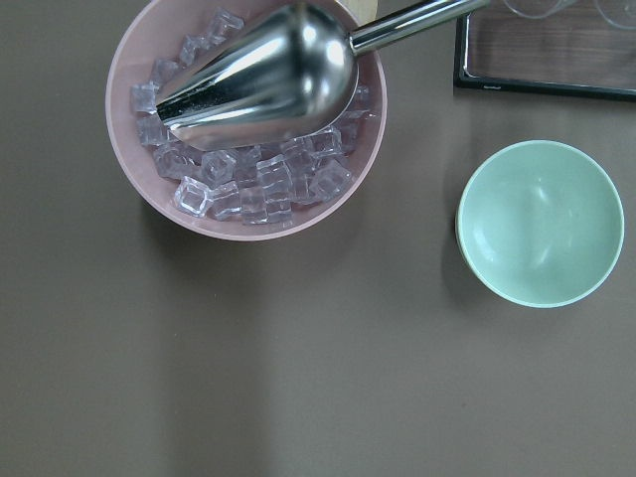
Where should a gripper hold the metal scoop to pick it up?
By its handle
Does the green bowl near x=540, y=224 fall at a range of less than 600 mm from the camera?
Yes.
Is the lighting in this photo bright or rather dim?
The lighting is rather dim, with soft shadows on the table.
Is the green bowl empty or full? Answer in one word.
Empty
